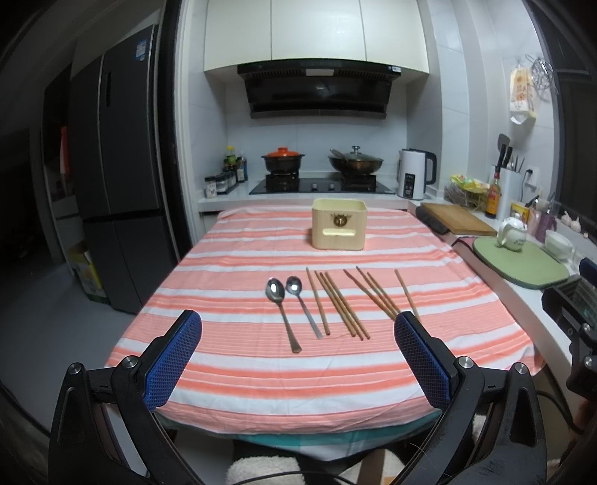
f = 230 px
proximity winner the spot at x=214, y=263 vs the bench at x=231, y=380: the bench at x=231, y=380
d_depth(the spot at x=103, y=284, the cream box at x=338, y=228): 64.0 cm
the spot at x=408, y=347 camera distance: 9.0 cm
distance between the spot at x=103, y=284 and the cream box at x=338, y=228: 175.7 cm
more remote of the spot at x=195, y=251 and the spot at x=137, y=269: the spot at x=137, y=269
